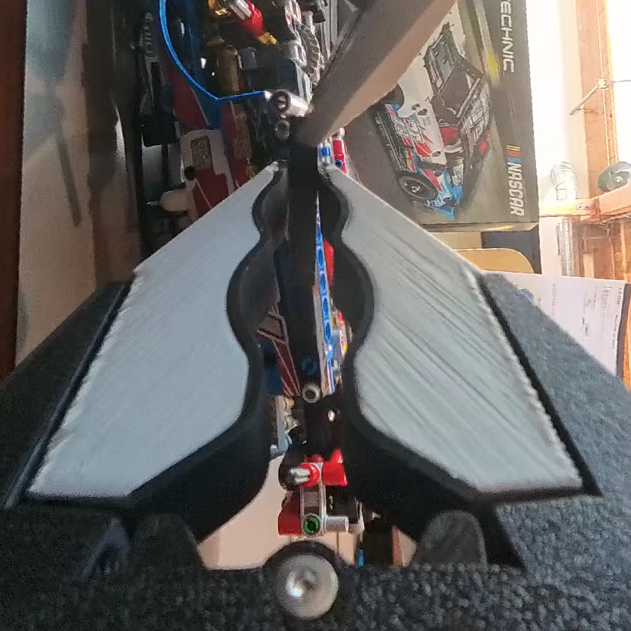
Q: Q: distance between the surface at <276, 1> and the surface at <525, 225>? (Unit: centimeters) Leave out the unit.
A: 61.4
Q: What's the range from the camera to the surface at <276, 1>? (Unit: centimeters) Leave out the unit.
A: 18.4
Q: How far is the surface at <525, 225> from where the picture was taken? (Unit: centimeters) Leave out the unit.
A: 72.5
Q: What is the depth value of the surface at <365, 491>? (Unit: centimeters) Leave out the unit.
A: 8.0
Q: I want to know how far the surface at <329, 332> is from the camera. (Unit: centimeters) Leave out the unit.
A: 18.9
